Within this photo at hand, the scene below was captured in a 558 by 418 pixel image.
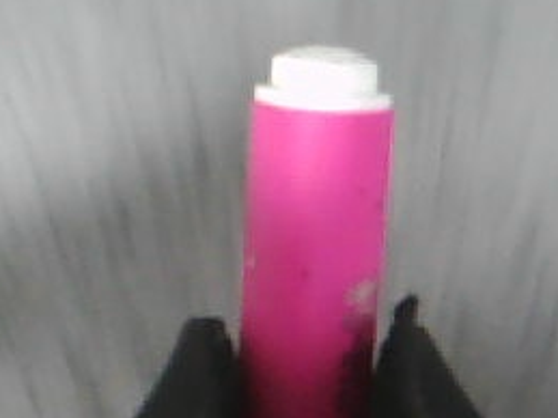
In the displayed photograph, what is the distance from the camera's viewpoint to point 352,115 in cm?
10.7

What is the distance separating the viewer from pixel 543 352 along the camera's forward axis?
167 millimetres

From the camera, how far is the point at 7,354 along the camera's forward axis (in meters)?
0.169

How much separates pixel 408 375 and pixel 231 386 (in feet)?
0.058

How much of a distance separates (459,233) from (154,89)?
0.176ft

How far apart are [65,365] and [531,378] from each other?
7.2cm

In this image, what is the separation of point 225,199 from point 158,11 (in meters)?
0.032

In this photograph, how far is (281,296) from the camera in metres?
0.110

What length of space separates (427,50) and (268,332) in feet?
0.238

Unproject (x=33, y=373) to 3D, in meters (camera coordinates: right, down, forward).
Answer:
(-0.038, 0.025, 0.169)

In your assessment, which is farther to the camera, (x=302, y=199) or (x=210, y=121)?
(x=210, y=121)

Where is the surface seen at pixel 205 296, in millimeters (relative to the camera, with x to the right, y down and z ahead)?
(-11, 13, 168)

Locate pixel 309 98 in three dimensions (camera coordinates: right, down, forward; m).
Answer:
(0.003, -0.011, 0.108)

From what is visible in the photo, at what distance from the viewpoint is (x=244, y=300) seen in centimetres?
11.5

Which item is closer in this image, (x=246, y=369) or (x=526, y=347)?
(x=246, y=369)

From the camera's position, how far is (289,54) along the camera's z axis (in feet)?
0.367

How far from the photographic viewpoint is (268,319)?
0.111 m

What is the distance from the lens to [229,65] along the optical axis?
0.551ft

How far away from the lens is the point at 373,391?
110 millimetres

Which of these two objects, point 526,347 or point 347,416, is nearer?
point 347,416
